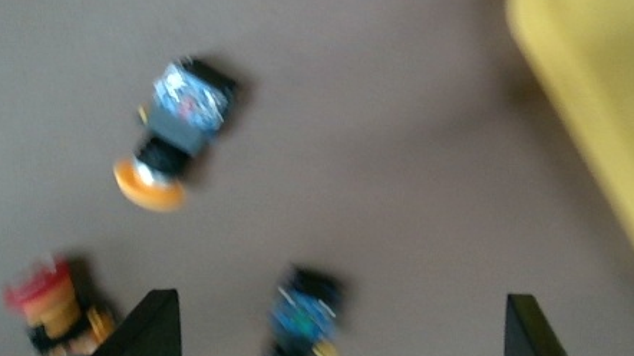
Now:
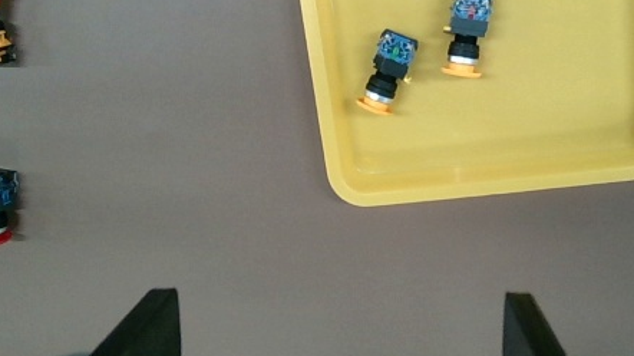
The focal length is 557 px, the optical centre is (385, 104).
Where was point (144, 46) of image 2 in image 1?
[298, 238]
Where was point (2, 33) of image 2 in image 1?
[90, 309]
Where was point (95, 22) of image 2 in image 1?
[211, 234]
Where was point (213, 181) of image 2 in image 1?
out of view
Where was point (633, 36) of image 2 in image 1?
out of view
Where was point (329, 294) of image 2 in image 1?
out of view
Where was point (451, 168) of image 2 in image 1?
out of view
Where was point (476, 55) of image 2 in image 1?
out of view
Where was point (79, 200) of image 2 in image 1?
out of view
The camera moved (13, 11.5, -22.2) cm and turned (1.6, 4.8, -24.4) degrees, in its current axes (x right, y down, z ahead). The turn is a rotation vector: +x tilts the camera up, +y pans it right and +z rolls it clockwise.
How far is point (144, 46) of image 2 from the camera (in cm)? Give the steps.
In image 1: (298, 238)
Lens distortion: small
With the camera's turn undone = (298, 238) rotated by (-1.6, -4.8, 24.4) degrees = (198, 198)
Parallax in y = 198 - 46 = 152 px
Pixels from centre = 198 - 104 = 94 px
Depth = (focal length * move down - pixels from centre * move ahead) / parallax = (557 * 11.5 - 94 * (-22.2)) / 152 = (6405.5 - (-2086.8)) / 152 = 8492.3 / 152 = 55.9 cm
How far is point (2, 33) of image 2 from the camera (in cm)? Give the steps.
In image 1: (90, 309)
Lens distortion: small
With the camera's turn undone = (90, 309) rotated by (-1.6, -4.8, 24.4) degrees = (-41, 178)
Parallax in y = 178 - 33 = 145 px
Pixels from centre = 178 - 104 = 74 px
Depth = (focal length * move down - pixels from centre * move ahead) / parallax = (557 * 11.5 - 74 * (-22.2)) / 145 = (6405.5 - (-1642.8)) / 145 = 8048.3 / 145 = 55.5 cm
